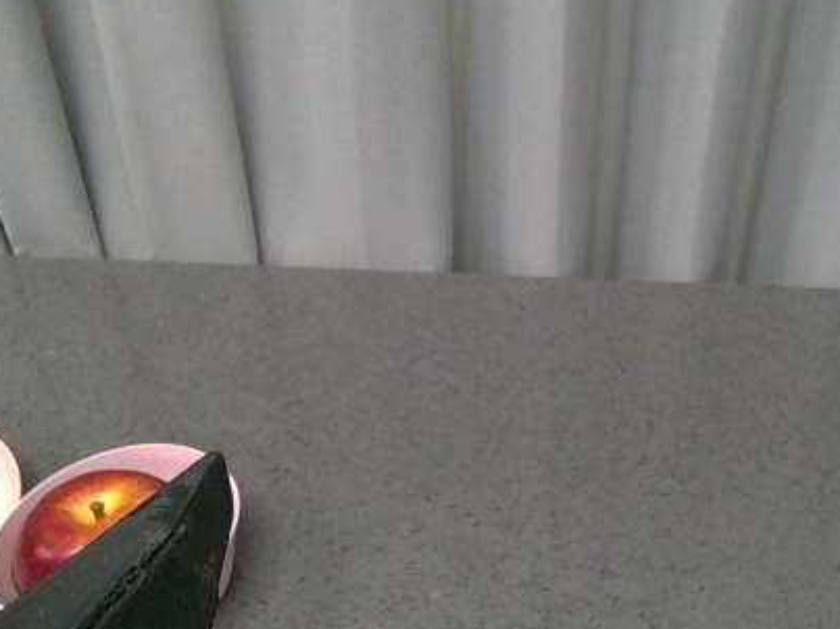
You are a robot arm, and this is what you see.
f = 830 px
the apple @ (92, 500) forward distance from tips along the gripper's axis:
22.5 cm
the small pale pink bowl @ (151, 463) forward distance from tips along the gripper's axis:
28.0 cm
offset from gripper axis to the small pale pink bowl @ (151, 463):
Left by 20.1 cm / down by 25.2 cm
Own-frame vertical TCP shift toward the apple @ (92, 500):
Down
